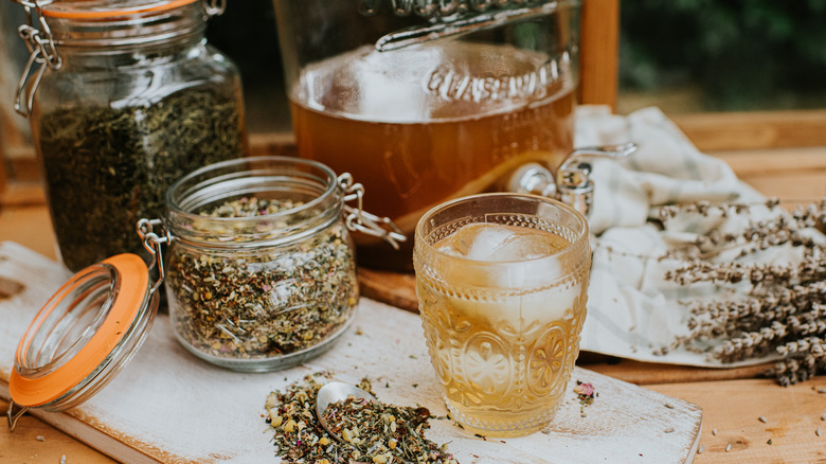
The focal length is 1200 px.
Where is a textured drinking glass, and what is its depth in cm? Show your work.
Location: (502, 306)
Opposite edges: (500, 194), (504, 435)
Apparent size = √((504 - 500)² + (435 - 194)²) = 241 px
Real size ≈ 11.0 cm
Depth = focal length · real size / apparent size = 1200 · 11.0 / 241 = 54.8 cm
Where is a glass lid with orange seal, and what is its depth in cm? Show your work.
Location: (86, 333)
Opposite edges: (10, 428), (164, 237)
Apparent size = √((164 - 10)² + (428 - 237)²) = 245 px
Real size ≈ 11.9 cm
Depth = focal length · real size / apparent size = 1200 · 11.9 / 245 = 58.3 cm
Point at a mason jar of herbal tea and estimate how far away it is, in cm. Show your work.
Location: (264, 261)
Opposite edges: (215, 362), (310, 161)
Apparent size = √((310 - 215)² + (362 - 161)²) = 222 px
Real size ≈ 11.2 cm
Depth = focal length · real size / apparent size = 1200 · 11.2 / 222 = 60.5 cm
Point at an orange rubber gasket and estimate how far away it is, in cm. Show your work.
Location: (94, 343)
Opposite edges: (23, 406), (145, 264)
Apparent size = √((145 - 23)² + (406 - 264)²) = 187 px
Real size ≈ 8.9 cm
Depth = focal length · real size / apparent size = 1200 · 8.9 / 187 = 57.1 cm
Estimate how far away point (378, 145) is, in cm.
66.4
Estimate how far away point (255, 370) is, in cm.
61.5
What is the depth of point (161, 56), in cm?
65.2
